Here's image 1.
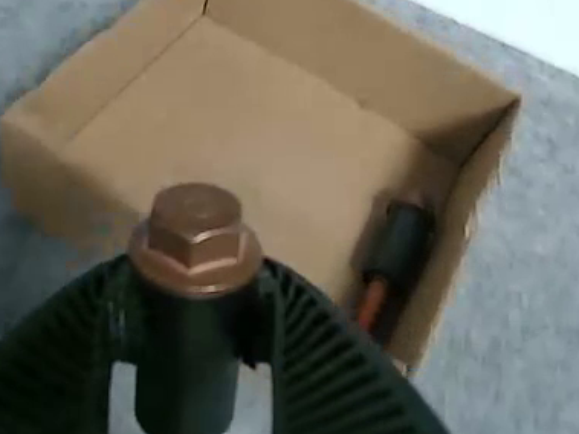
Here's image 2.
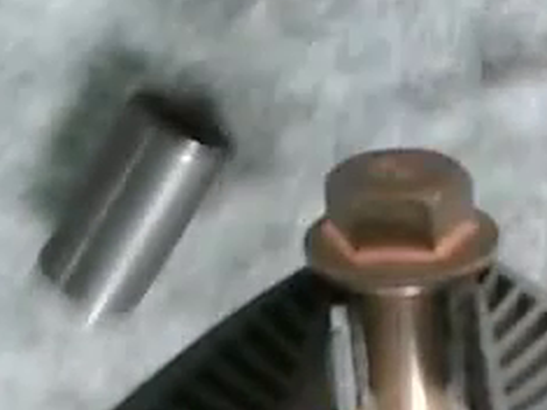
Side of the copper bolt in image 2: right.
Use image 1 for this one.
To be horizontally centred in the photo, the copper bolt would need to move right.
